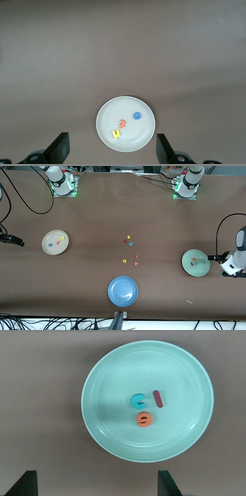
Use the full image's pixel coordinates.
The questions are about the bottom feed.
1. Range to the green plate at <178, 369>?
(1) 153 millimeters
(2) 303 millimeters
(2) 303 millimeters
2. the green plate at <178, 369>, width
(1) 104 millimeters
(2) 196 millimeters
(2) 196 millimeters
